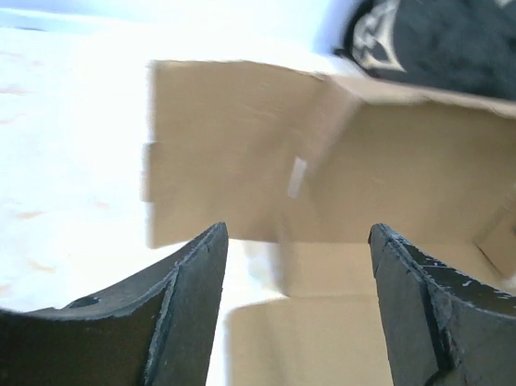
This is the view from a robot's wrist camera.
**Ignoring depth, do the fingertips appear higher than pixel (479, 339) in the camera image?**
yes

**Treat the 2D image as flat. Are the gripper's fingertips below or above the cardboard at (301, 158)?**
below

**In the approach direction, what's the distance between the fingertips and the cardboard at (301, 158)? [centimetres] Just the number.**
13.8

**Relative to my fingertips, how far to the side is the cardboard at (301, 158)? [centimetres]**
0.2 to the left

